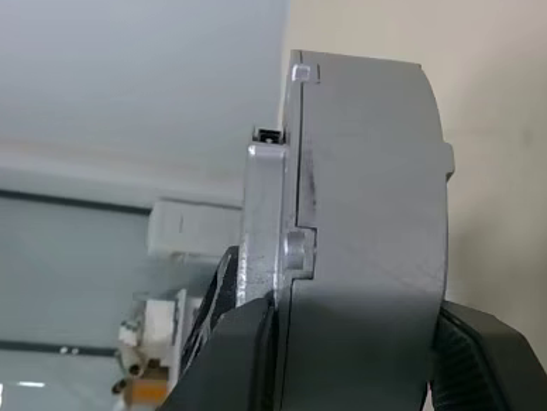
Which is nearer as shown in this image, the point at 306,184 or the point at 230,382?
the point at 230,382

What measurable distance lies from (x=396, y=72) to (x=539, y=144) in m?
0.132

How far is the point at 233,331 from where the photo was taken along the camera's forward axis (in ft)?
0.255

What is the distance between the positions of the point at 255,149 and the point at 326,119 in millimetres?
15

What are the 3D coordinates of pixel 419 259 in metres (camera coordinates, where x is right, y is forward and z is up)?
(0.024, 0.090, -0.009)

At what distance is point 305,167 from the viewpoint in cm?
9.4

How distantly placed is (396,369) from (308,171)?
3.6 cm

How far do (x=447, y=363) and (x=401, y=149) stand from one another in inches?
1.48

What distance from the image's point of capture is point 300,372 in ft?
0.296

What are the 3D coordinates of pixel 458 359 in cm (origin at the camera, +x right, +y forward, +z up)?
(2.7, 7.8, -2.2)

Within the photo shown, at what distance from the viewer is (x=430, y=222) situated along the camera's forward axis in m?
0.092

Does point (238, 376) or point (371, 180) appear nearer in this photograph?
point (238, 376)

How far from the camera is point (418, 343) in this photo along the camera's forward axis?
89 mm

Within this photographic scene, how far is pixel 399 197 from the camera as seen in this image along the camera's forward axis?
3.68 inches

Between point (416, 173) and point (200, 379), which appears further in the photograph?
point (416, 173)

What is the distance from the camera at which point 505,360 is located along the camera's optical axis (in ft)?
0.231

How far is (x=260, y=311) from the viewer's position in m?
0.084

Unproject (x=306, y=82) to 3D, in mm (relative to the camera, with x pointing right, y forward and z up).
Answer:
(6, 106, 23)

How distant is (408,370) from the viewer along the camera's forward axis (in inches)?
3.53

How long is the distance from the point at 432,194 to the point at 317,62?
0.036m
